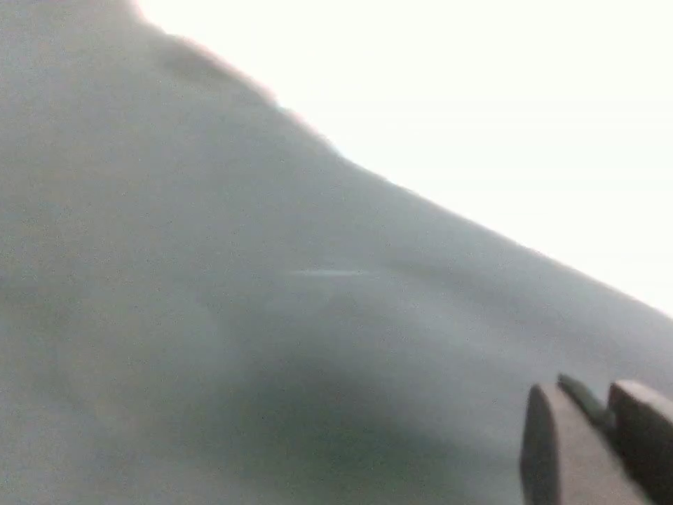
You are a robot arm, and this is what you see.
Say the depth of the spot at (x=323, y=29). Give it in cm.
It's 21 cm away.
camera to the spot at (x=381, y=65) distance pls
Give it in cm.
Somewhere near 20 cm.
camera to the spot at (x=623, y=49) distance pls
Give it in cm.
About 20 cm.
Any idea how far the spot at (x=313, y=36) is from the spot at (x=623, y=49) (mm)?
It comes to 97 mm.
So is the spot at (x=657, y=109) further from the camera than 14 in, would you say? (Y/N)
N.
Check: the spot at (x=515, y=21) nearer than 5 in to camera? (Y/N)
N.
